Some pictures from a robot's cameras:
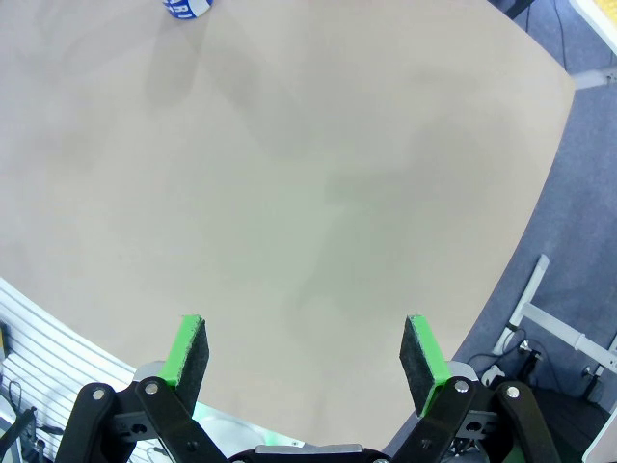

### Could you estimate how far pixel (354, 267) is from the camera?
36.3 cm.

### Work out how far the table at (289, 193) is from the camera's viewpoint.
34.5 cm.

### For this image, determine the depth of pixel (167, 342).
35.9 cm.

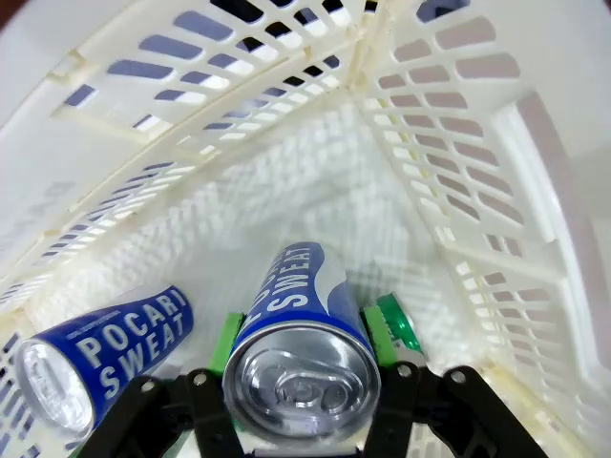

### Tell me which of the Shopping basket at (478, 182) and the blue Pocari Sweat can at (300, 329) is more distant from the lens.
The Shopping basket.

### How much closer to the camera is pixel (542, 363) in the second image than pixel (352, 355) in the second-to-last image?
24.2 cm.

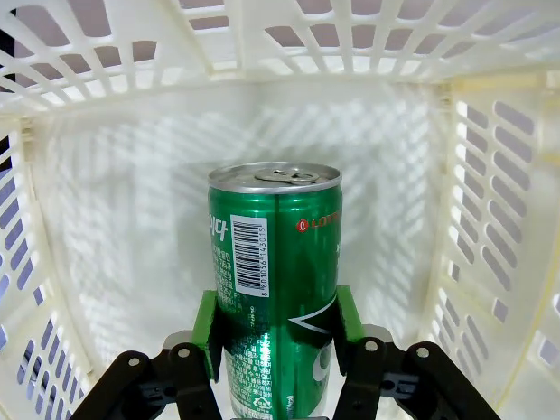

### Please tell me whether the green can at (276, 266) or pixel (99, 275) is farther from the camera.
Pixel (99, 275).

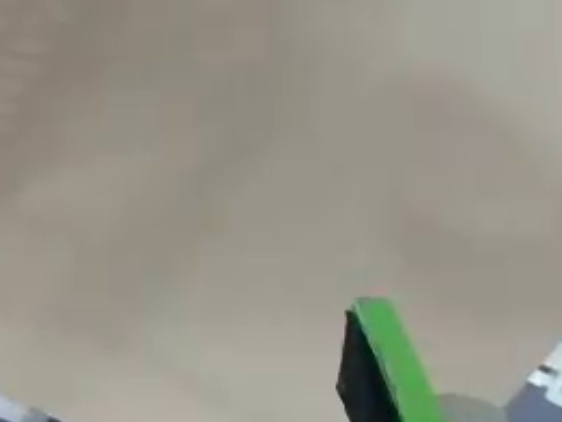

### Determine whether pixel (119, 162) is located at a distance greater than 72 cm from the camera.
Nope.

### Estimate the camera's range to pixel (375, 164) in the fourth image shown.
35.6 cm.

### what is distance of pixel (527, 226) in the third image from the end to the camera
10.7 cm.

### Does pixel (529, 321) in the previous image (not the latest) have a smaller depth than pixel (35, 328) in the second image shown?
Yep.

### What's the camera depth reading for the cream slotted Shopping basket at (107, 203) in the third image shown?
16.1 cm.

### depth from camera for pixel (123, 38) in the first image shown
30.0 cm.

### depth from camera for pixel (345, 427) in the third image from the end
10.8 cm.

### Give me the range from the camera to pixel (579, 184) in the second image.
6.8 cm.

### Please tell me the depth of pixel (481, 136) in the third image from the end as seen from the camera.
10.7 cm.

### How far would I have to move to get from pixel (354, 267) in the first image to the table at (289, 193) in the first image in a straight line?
10.2 cm.

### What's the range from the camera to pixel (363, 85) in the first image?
33.3 cm.

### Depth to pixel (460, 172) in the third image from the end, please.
13.9 cm.

